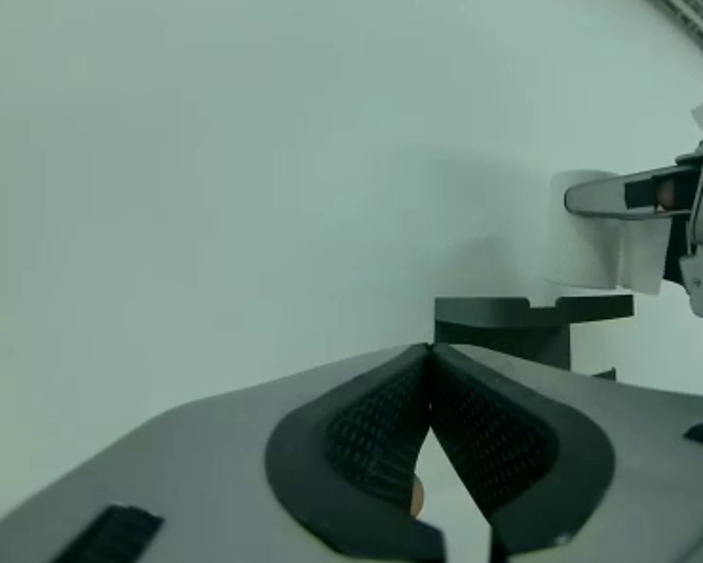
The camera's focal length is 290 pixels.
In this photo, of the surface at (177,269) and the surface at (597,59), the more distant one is the surface at (597,59).
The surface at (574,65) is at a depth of 13.3 in.
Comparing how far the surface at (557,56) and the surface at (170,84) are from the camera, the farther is the surface at (557,56).
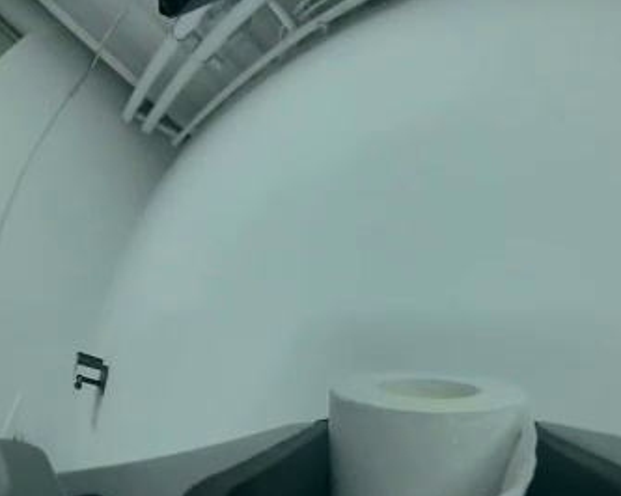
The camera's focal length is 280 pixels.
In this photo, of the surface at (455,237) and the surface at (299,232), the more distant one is the surface at (299,232).
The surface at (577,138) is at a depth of 6.8 in.
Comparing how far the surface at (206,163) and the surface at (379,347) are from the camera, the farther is the surface at (206,163).
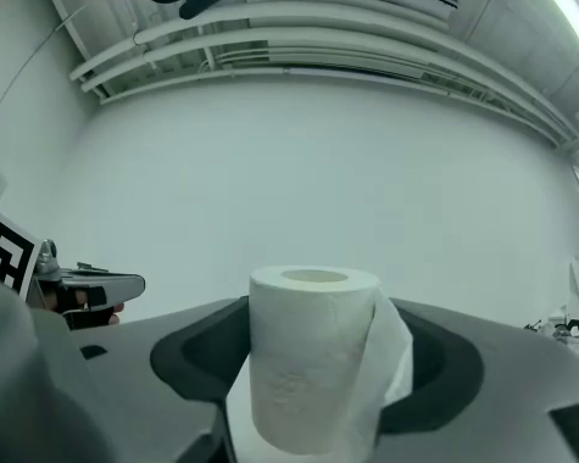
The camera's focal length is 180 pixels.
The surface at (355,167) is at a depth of 37.9 in.
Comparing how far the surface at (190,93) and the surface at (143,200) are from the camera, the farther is the surface at (190,93).
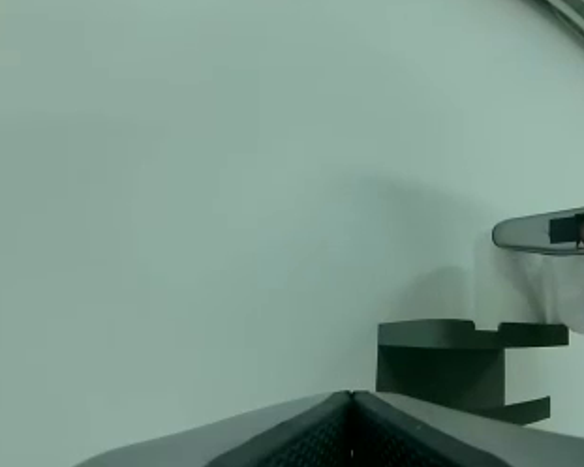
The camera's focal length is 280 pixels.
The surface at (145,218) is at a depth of 11.0 in.
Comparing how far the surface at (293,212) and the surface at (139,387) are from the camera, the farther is the surface at (293,212).
